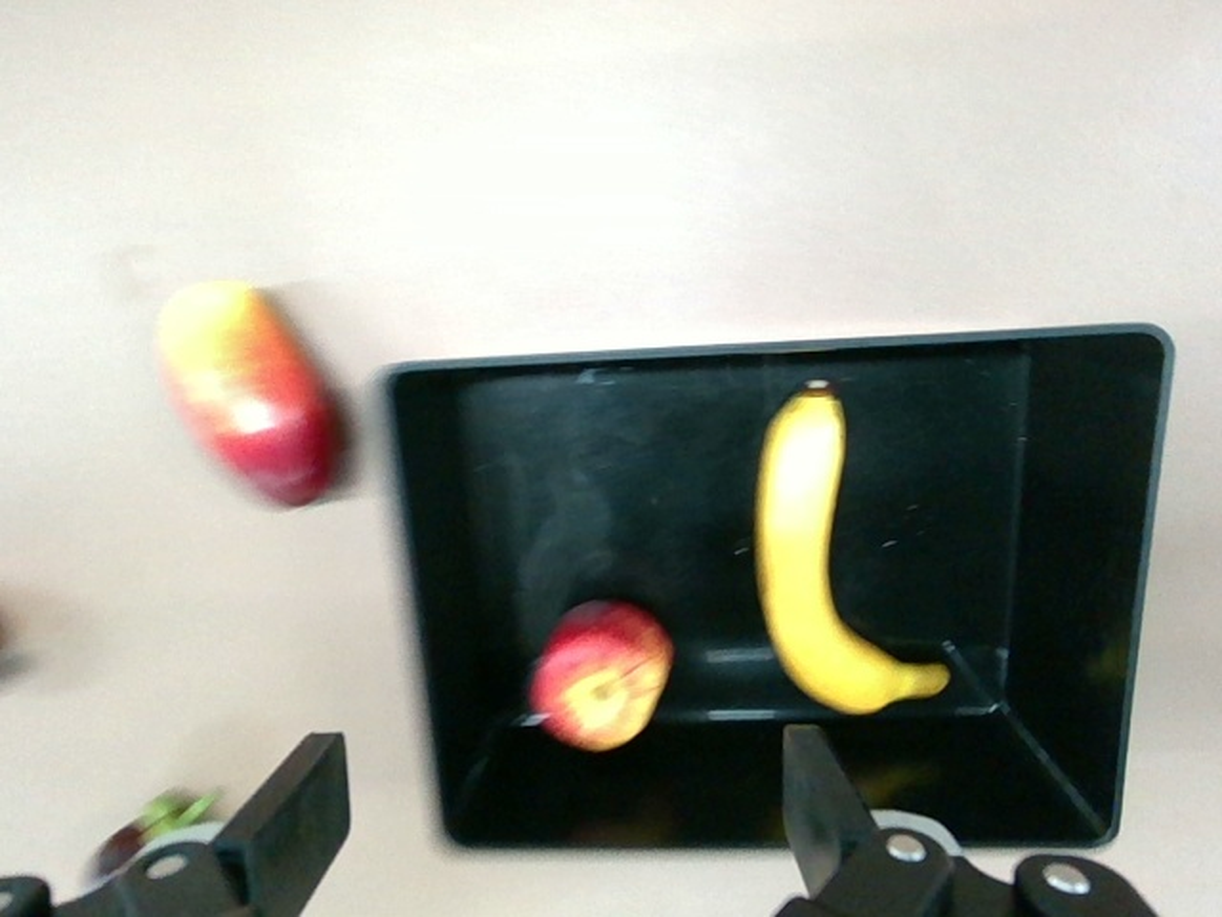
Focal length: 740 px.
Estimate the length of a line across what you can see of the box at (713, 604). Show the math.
True size ~ 32.2 cm
Endpoints: (411, 620), (1141, 583)
Size in the image = sqrt((1141 - 411)**2 + (620 - 583)**2) = 731 px
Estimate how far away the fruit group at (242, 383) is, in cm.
36.3
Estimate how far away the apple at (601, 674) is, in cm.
38.2
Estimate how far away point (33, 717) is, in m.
0.48
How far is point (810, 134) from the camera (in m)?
0.36
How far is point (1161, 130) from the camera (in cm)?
35.1
